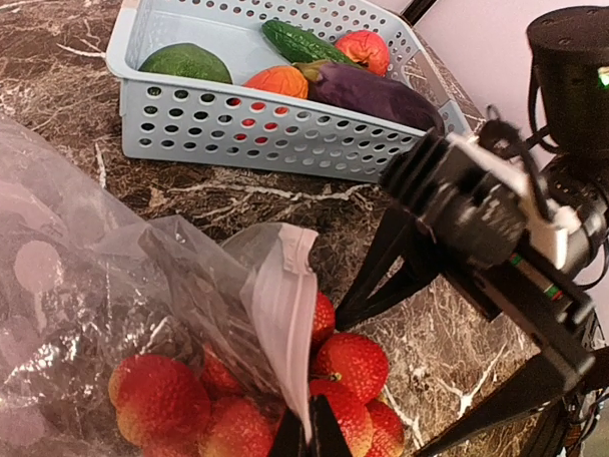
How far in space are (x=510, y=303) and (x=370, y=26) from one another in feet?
1.16

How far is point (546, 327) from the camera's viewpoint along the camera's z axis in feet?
0.35

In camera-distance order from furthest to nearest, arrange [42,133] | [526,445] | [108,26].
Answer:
[526,445], [108,26], [42,133]

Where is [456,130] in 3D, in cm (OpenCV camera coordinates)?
(14.4, -9.2, 29.5)

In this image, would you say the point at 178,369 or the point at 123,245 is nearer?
the point at 178,369

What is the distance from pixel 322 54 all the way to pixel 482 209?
27.8 centimetres

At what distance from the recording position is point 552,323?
108mm

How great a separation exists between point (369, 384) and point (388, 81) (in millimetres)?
240

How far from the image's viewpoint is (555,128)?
0.13 meters

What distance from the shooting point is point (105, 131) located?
209 mm

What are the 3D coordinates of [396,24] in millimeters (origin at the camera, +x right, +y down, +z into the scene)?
(110, -243, 351)

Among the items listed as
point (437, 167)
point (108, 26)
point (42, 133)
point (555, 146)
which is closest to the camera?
point (437, 167)

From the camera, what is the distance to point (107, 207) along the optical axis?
0.17m

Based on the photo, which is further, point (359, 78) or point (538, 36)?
point (359, 78)

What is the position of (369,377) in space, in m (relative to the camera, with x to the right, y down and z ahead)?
(0.030, 0.068, 0.146)

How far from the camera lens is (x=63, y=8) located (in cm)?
23.0

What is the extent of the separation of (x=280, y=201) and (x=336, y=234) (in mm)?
50

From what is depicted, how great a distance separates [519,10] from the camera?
49.9 centimetres

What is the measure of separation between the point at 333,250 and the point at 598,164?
190mm

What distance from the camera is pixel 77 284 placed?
148mm

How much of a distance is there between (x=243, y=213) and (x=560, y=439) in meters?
0.48

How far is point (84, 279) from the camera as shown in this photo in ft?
0.50

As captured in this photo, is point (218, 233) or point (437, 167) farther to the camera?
point (218, 233)
